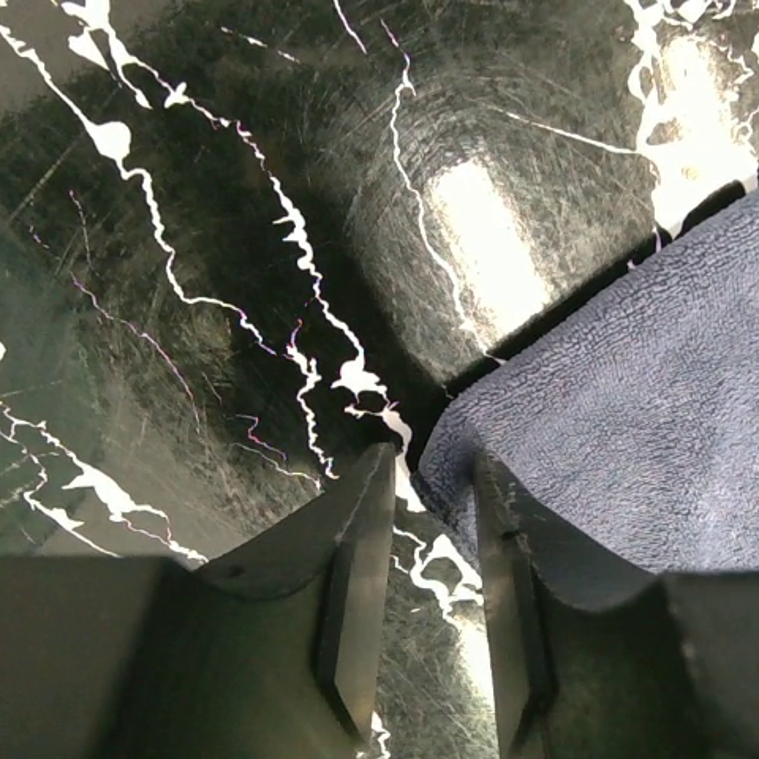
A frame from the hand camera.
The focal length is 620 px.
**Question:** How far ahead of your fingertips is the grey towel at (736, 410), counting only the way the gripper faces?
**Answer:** 0.025 metres in the pointing direction.

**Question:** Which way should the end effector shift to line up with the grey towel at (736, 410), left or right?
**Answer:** I'd say right.

